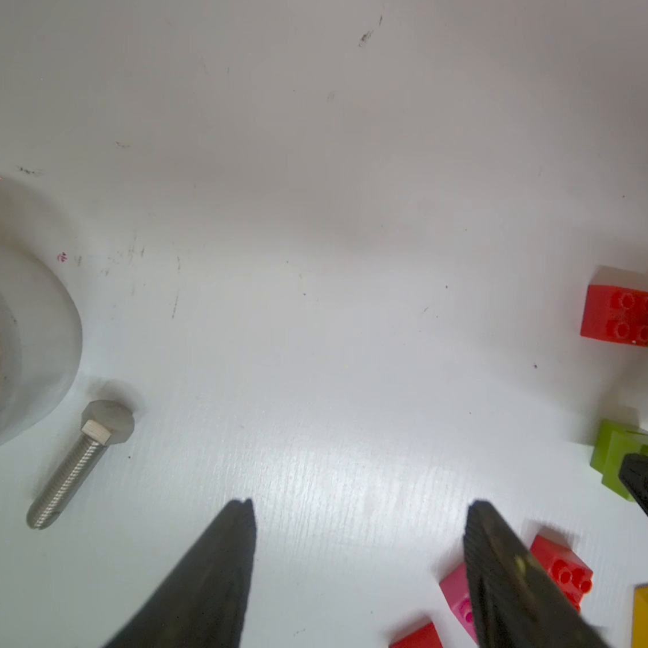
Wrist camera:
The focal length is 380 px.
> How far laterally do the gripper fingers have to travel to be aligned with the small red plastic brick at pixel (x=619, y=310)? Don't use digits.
Six inches to the right.
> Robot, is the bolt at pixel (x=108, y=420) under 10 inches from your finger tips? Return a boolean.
True
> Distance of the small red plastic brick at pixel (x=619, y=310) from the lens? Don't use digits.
Nine inches.
